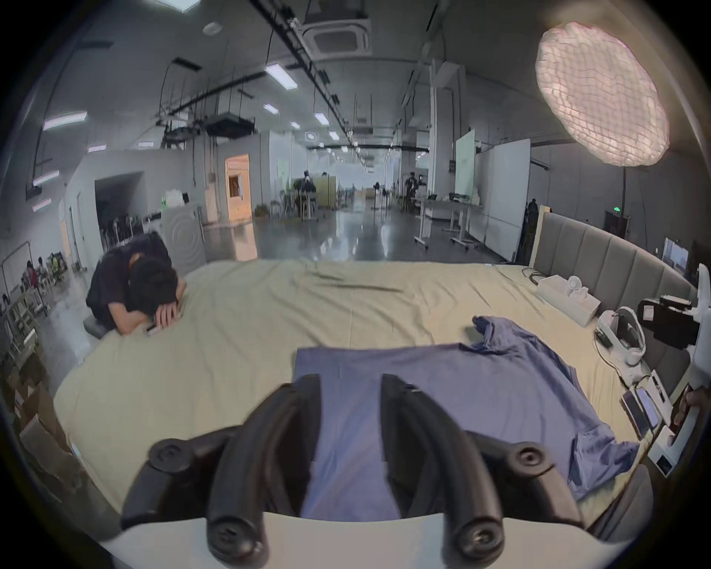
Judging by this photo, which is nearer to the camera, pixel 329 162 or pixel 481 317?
pixel 481 317

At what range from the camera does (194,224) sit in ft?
6.681

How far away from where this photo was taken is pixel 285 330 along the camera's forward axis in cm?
52.7

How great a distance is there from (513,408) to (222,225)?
7254 mm

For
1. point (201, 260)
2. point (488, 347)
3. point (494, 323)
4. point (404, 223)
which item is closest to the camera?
point (488, 347)

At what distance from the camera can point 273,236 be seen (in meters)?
4.015

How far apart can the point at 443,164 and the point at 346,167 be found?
10.168ft

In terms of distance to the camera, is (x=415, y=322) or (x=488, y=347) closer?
(x=488, y=347)

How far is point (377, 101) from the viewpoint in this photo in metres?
5.397

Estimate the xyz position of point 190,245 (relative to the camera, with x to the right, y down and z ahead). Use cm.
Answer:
(-200.8, -49.2, 201.8)

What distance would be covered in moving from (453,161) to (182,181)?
341.96 inches

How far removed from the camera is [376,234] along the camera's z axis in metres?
3.935

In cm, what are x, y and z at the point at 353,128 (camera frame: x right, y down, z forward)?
(-6.2, -566.1, 624.9)

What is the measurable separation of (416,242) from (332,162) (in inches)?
193.73

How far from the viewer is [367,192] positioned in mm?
6355

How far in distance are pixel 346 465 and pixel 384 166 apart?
296.85 inches

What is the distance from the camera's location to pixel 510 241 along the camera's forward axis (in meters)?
2.496

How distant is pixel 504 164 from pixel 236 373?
12.555ft

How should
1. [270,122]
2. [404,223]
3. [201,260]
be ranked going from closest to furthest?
[201,260], [404,223], [270,122]

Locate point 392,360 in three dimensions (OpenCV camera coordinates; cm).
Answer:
(8.1, 16.3, 43.6)

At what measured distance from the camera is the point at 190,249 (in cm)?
203.8

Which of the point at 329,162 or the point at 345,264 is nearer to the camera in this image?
the point at 345,264

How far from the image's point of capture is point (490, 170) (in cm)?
286.5
